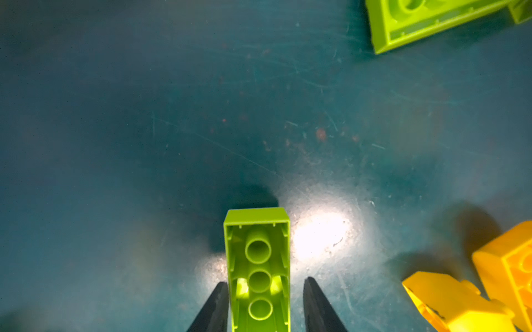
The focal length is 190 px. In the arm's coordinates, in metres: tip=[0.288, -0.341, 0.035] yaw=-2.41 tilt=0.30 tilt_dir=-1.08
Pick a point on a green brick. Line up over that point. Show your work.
Green brick: at (257, 227)
Going straight down, the gripper lands at: (263, 278)
Error right in the picture: about -0.003 m
Error up in the picture: about 0.023 m
Picture right, in the arm's axes = (cos(yaw), sin(yaw)) = (cos(-2.41), sin(-2.41)) = (-0.744, -0.668)
Picture up, in the arm's axes = (-sin(yaw), cos(yaw)) = (0.668, -0.744)
Move = error right * picture right + error up * picture up = -0.003 * (-0.744, -0.668) + 0.023 * (0.668, -0.744) = (0.018, -0.015) m
New position = tip + move = (0.288, -0.341) + (0.018, -0.015) = (0.306, -0.356) m
Length of the move = sqrt(0.018^2 + (-0.015)^2) = 0.023 m
Already lined up (within 0.02 m)? 0.023 >= 0.02, so no
